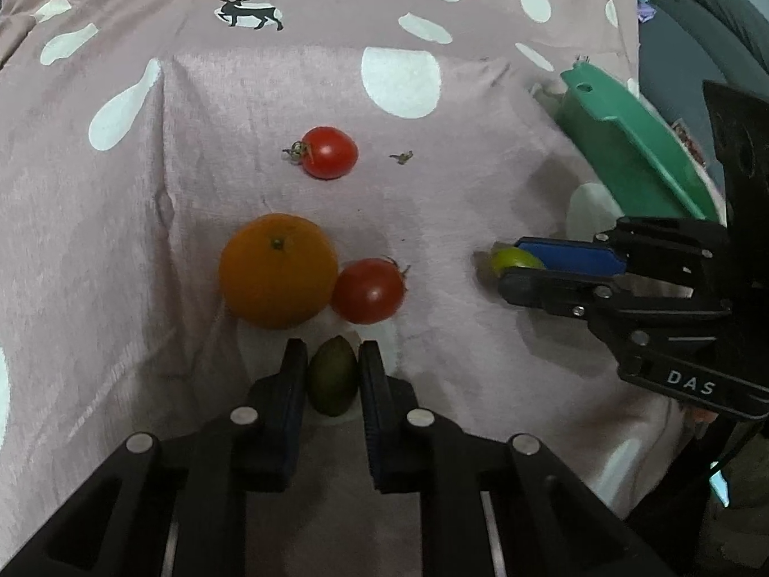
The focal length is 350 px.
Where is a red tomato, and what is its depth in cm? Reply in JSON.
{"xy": [368, 291], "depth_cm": 12.7}
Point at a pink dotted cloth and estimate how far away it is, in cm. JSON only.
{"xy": [449, 212], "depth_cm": 18.3}
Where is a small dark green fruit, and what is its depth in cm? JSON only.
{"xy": [333, 387], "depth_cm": 10.8}
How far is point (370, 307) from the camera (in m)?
0.13
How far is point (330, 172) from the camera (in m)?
0.17
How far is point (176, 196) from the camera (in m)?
0.14
